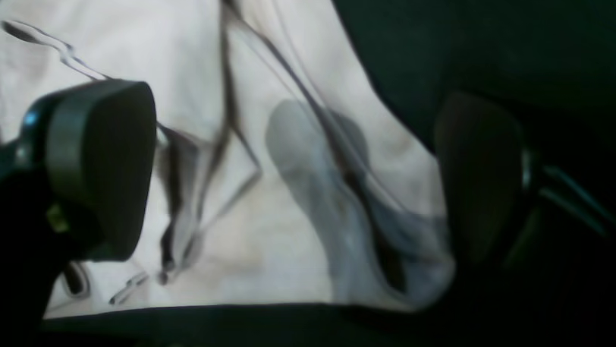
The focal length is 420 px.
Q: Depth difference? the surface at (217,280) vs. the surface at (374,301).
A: 0.047 meters
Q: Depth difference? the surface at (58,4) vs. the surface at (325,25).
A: 0.066 meters
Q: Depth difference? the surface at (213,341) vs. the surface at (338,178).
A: 0.076 meters
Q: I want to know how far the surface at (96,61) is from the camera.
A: 0.205 meters
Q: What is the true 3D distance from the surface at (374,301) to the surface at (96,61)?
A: 0.175 meters
